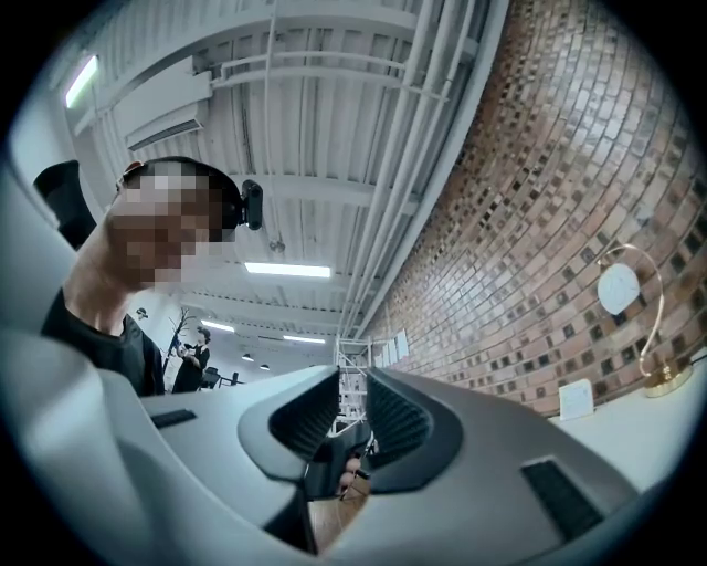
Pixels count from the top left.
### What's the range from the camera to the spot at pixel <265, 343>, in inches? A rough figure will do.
Somewhere near 145 in.

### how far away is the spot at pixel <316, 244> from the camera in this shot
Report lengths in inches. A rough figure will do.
It's 91 in away.

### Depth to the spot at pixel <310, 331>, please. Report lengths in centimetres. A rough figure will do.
About 385 cm.

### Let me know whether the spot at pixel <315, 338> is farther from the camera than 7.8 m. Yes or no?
No.

